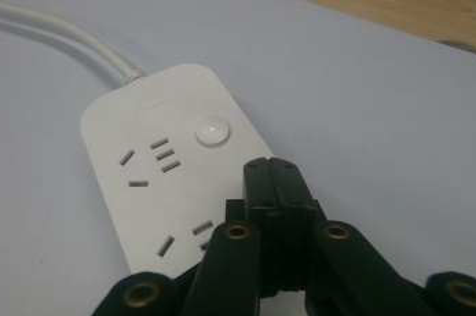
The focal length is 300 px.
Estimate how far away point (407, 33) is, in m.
0.196
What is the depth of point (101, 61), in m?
0.194
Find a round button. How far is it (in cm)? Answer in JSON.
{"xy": [213, 131], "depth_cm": 12.4}
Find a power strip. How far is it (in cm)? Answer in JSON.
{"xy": [174, 140], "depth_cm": 12.4}
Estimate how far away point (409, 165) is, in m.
0.150
